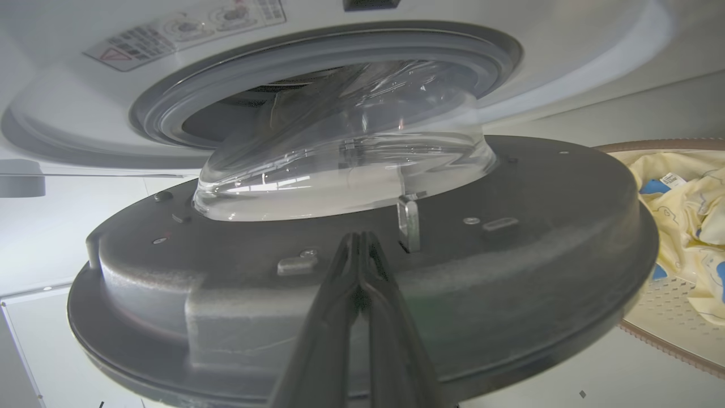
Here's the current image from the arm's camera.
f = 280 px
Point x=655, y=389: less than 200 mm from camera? No.
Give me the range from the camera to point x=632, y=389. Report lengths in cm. 45.7 cm.
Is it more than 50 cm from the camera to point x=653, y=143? No.
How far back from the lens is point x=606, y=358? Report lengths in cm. 50.1 cm.
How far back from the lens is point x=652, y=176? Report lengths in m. 0.354 m.
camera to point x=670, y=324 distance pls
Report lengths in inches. 12.7 in.
